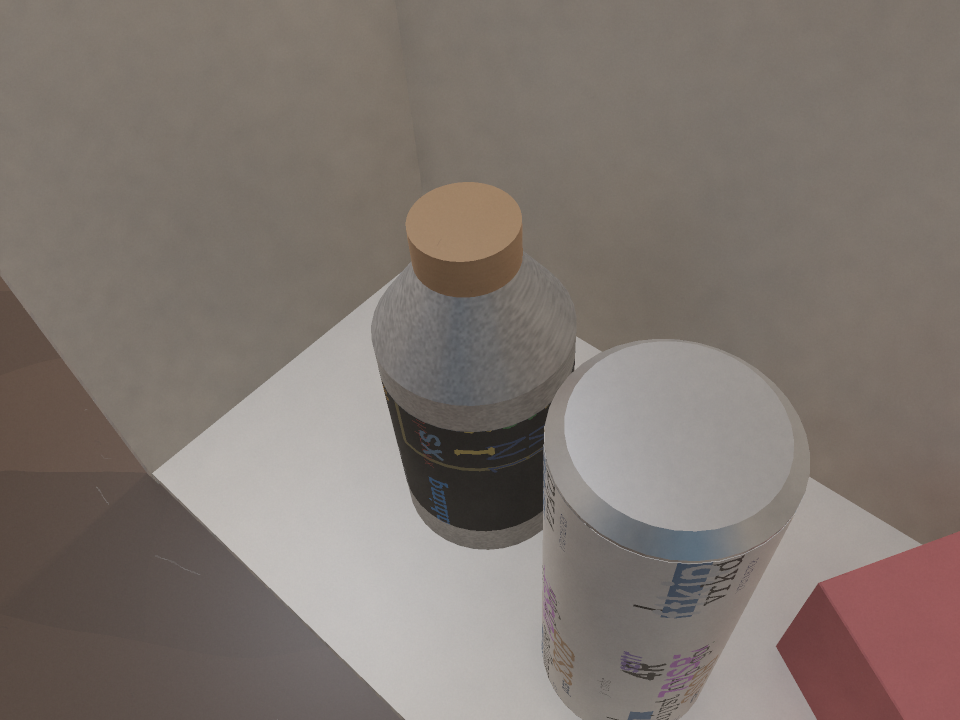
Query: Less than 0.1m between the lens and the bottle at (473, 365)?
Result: No.
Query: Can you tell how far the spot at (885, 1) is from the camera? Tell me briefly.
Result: The spot at (885, 1) sits about 0.181m away.
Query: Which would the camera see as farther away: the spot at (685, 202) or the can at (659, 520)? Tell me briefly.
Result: The farther one is the spot at (685, 202).
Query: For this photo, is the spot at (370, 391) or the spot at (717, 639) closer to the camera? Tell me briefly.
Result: The spot at (717, 639) is closer to the camera.
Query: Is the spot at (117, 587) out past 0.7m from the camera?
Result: No.
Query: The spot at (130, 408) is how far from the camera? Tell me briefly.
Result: Close to 0.296m.
